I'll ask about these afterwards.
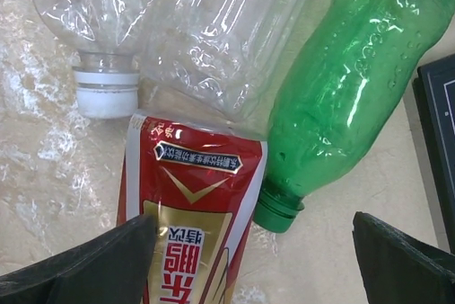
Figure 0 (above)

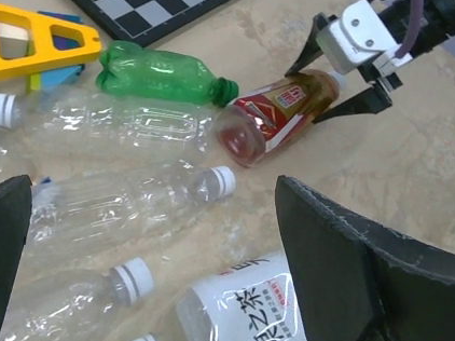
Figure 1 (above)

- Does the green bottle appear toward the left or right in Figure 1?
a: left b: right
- a
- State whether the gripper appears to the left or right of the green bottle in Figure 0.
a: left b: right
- a
